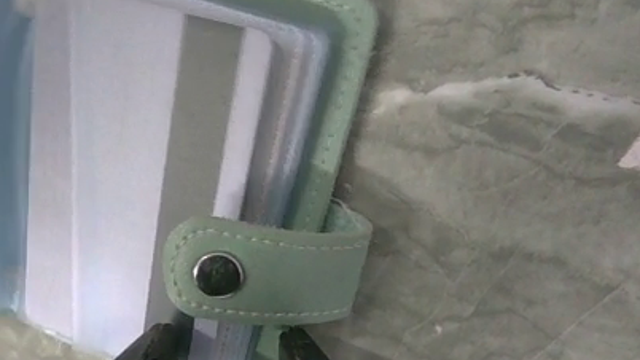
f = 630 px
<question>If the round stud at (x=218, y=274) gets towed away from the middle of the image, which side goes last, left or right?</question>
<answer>right</answer>
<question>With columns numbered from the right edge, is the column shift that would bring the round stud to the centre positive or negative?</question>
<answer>negative</answer>
